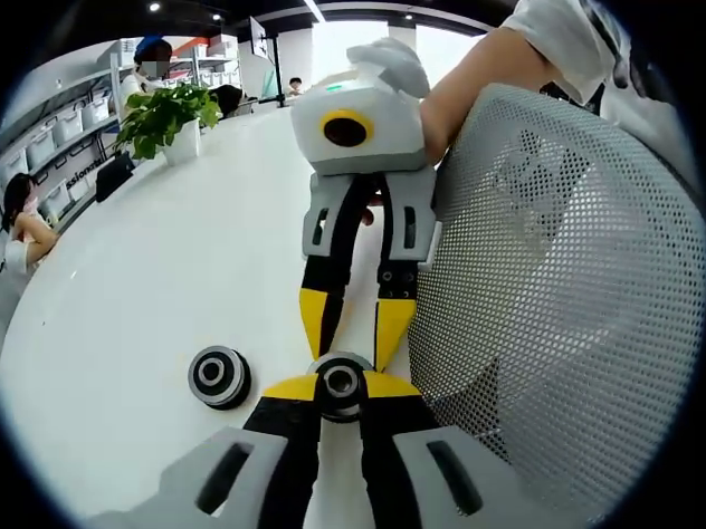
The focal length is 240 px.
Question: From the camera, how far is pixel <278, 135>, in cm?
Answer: 63.1 centimeters, roughly.

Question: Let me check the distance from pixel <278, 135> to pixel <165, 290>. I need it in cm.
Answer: The distance is about 61.3 centimeters.

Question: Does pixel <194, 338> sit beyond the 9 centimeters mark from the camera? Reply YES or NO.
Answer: YES

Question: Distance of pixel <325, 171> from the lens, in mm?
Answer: Around 145 millimeters.

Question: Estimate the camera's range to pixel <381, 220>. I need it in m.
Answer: It's about 0.266 meters away.

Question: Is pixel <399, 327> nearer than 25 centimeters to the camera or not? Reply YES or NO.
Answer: YES

